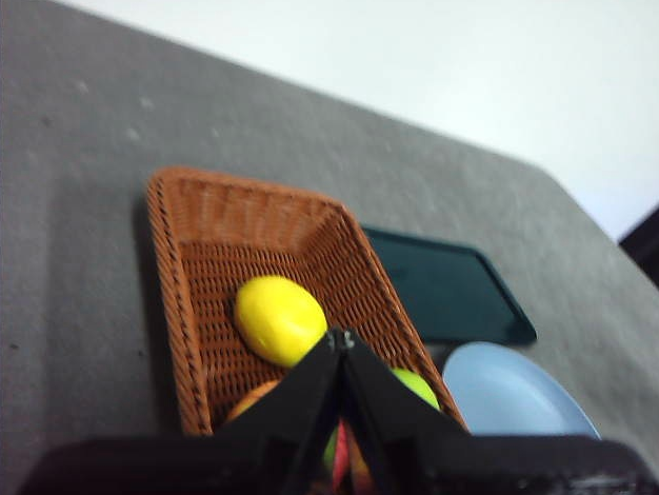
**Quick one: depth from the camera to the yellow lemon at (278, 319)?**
It's about 33.1 cm away.

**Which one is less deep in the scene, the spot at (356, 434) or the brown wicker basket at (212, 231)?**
The spot at (356, 434) is nearer.

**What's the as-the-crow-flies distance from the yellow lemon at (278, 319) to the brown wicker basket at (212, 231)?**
12.8 cm

